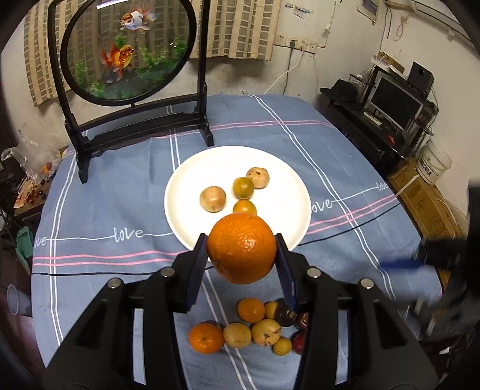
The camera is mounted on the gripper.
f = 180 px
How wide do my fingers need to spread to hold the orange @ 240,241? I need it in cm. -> Somewhere near 4.0 cm.
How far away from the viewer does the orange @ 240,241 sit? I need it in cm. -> The depth is 9.5 cm.
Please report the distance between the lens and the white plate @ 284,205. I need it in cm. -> 33.8 cm, roughly.
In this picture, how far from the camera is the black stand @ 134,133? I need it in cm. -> Looks like 39.0 cm.
